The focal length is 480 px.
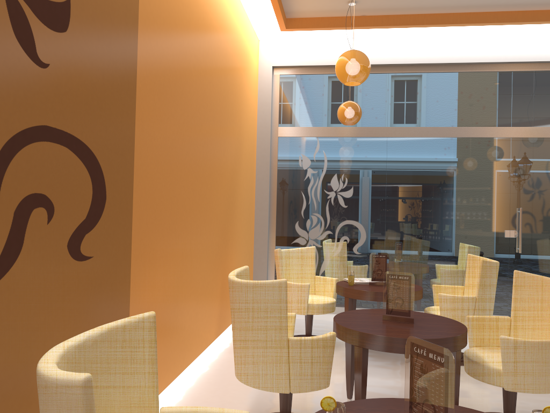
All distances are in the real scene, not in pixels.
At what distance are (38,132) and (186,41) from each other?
6.76ft

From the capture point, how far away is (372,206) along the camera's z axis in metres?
6.67

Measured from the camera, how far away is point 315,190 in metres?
6.79

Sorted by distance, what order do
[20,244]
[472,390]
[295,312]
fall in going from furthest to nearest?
[295,312], [472,390], [20,244]

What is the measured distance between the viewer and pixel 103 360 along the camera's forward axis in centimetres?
156

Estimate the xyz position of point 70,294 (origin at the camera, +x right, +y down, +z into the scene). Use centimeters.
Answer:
(-95, 41, 221)

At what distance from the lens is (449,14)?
6.07 meters

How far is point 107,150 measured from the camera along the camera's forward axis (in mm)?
2525

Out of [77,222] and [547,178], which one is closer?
[77,222]

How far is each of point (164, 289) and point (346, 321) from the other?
1291mm

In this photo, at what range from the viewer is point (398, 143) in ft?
21.8

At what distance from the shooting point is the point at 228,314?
5.33m

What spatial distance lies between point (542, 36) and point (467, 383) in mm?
4799

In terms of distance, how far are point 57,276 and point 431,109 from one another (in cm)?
571

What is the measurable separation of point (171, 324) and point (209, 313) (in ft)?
3.39

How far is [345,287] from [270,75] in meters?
3.50

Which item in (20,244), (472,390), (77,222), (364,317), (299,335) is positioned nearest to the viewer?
(20,244)

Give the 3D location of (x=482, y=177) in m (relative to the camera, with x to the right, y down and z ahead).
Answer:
(2.82, -0.39, 6.48)

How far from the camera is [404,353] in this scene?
279cm

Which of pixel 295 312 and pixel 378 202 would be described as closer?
pixel 295 312

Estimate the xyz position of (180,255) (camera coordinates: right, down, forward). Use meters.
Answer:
(-0.74, 0.38, 3.70)

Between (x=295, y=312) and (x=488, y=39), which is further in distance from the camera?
(x=488, y=39)

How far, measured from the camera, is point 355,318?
3.29 metres
